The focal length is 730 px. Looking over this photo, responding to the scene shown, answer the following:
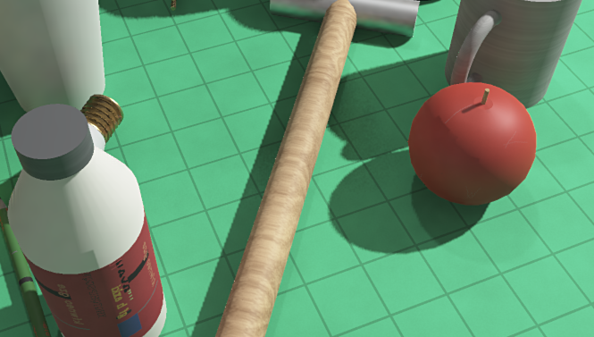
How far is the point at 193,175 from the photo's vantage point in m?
0.467

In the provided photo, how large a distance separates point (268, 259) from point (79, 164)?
140 mm

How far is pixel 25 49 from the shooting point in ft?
1.437

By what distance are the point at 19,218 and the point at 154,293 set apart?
90 millimetres

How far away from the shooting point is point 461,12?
486mm

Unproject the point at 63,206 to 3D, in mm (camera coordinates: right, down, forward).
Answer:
(-95, 16, 295)

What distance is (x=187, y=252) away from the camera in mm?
429

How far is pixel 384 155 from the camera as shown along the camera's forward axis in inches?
18.94

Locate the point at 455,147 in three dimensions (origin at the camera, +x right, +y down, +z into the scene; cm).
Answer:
(8.9, -1.2, 41.0)

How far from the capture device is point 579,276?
16.73 inches

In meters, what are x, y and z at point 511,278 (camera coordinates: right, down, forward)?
(0.123, 0.063, 0.423)

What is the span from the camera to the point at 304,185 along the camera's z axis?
0.439 metres

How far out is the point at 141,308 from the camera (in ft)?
1.184

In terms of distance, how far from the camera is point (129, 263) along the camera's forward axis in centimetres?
33.0

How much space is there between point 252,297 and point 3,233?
0.541 ft
